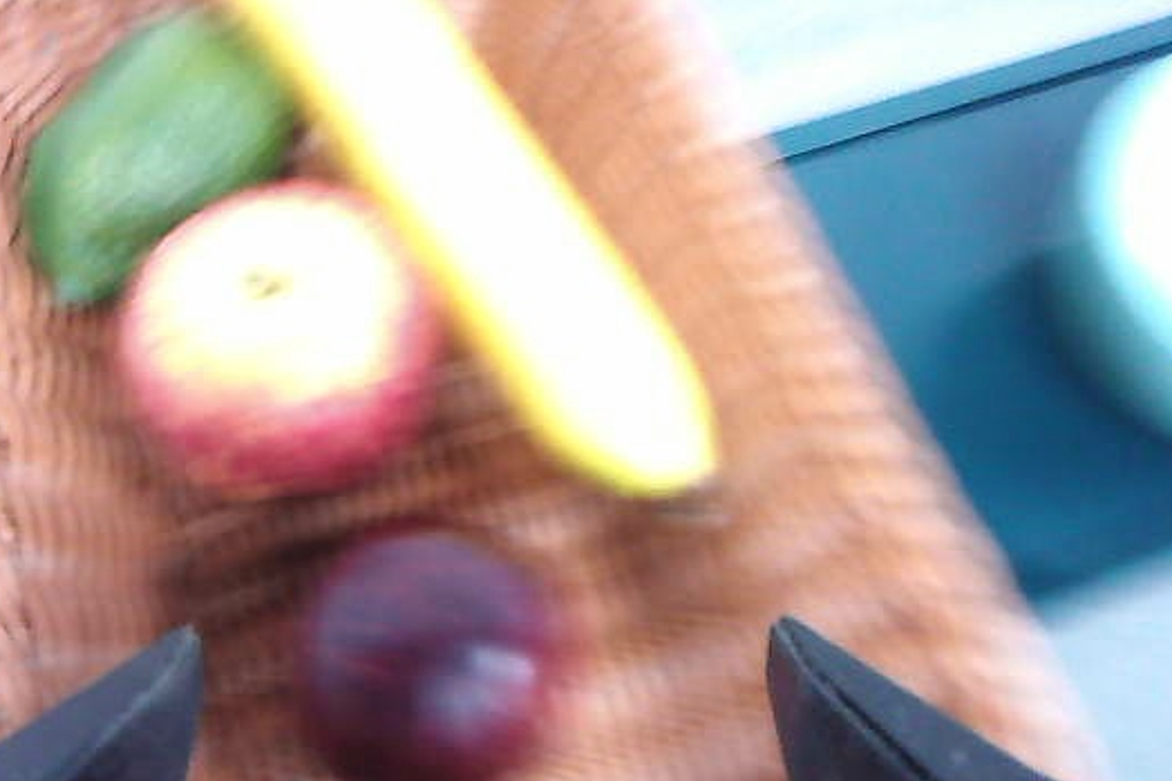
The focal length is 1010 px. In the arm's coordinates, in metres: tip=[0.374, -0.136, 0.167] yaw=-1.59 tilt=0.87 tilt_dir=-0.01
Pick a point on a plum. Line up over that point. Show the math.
Plum: pixel (428, 665)
Where the gripper would land: (502, 775)
Error right in the image ≈ -0.013 m
Error up in the image ≈ 0.017 m
Image right, in the arm's axes = (cos(yaw), sin(yaw)) = (cos(-1.59), sin(-1.59)) = (-0.019, -1.000)
Image up, in the arm's axes = (-sin(yaw), cos(yaw)) = (1.000, -0.019)
Move = error right × image right + error up × image up = -0.013 × (-0.019, -1.000) + 0.017 × (1.000, -0.019) = (0.017, 0.013) m
Goal = tip + move = (0.374, -0.136) + (0.017, 0.013) = (0.391, -0.123) m
Length of the move = √(0.017² + 0.013²) = 0.021 m
Lined up to begin with (within 0.02 m)? 0.021 ≥ 0.02, so no
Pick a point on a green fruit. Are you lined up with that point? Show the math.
Green fruit: pixel (148, 148)
Where the gripper would land: (502, 775)
Error right in the image ≈ -0.082 m
Error up in the image ≈ 0.139 m
Image right, in the arm's axes = (cos(yaw), sin(yaw)) = (cos(-1.59), sin(-1.59)) = (-0.019, -1.000)
Image up, in the arm's axes = (-sin(yaw), cos(yaw)) = (1.000, -0.019)
Move = error right × image right + error up × image up = -0.082 × (-0.019, -1.000) + 0.139 × (1.000, -0.019) = (0.141, 0.079) m
Goal = tip + move = (0.374, -0.136) + (0.141, 0.079) = (0.515, -0.057) m
Length of the move = √(0.141² + 0.079²) = 0.162 m
Lined up (within 0.02 m)? 0.162 ≥ 0.02, so no
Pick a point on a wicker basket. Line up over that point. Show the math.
Wicker basket: pixel (3, 542)
Where the gripper would land: (502, 775)
Error right in the image ≈ -0.100 m
Error up in the image ≈ 0.044 m
Image right, in the arm's axes = (cos(yaw), sin(yaw)) = (cos(-1.59), sin(-1.59)) = (-0.019, -1.000)
Image up, in the arm's axes = (-sin(yaw), cos(yaw)) = (1.000, -0.019)
Move = error right × image right + error up × image up = -0.100 × (-0.019, -1.000) + 0.044 × (1.000, -0.019) = (0.046, 0.099) m
Goal = tip + move = (0.374, -0.136) + (0.046, 0.099) = (0.420, -0.037) m
Length of the move = √(0.046² + 0.099²) = 0.109 m
Lined up to begin with (within 0.02 m)? 0.109 ≥ 0.02, so no
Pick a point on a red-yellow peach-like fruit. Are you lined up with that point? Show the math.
Red-yellow peach-like fruit: pixel (273, 330)
Where the gripper would land: (502, 775)
Error right in the image ≈ -0.045 m
Error up in the image ≈ 0.082 m
Image right, in the arm's axes = (cos(yaw), sin(yaw)) = (cos(-1.59), sin(-1.59)) = (-0.019, -1.000)
Image up, in the arm's axes = (-sin(yaw), cos(yaw)) = (1.000, -0.019)
Move = error right × image right + error up × image up = -0.045 × (-0.019, -1.000) + 0.082 × (1.000, -0.019) = (0.083, 0.043) m
Goal = tip + move = (0.374, -0.136) + (0.083, 0.043) = (0.457, -0.093) m
Length of the move = √(0.083² + 0.043²) = 0.093 m
Lined up (within 0.02 m)? 0.093 ≥ 0.02, so no
